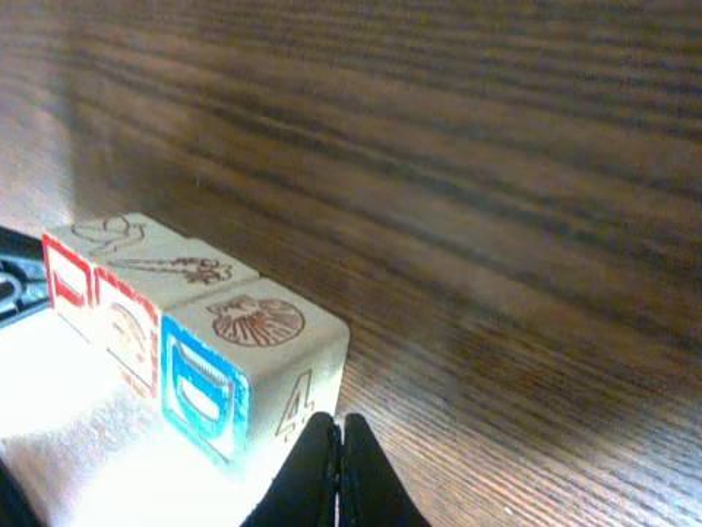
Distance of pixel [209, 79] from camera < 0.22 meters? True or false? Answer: true
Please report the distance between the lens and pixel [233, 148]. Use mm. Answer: 119
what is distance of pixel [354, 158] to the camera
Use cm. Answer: 10
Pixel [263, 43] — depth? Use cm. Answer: 11
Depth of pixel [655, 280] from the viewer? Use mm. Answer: 71
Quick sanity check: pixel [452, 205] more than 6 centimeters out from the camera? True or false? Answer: true
